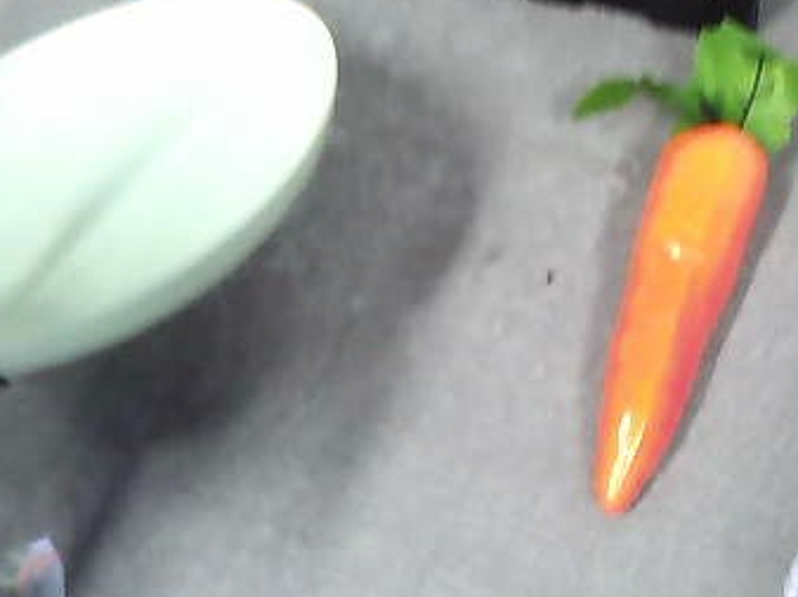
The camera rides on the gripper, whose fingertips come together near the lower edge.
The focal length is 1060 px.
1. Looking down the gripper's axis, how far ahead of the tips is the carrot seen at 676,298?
0.23 m
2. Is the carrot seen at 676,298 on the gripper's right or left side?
right
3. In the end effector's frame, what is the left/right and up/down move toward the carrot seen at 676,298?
0.08 m to the right / 0.03 m down
